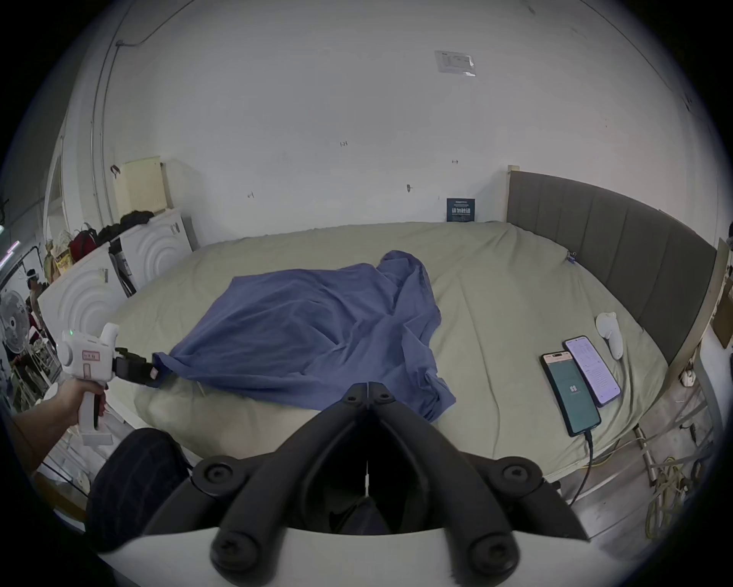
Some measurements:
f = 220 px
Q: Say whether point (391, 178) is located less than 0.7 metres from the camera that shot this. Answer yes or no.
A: No.
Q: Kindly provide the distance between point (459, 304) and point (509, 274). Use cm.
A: Close to 22.6 centimetres.
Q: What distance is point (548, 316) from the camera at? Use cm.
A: I'd say 37.8 centimetres.
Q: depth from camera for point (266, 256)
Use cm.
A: 85.1 centimetres, roughly.
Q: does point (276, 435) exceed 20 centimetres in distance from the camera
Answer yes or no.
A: Yes.
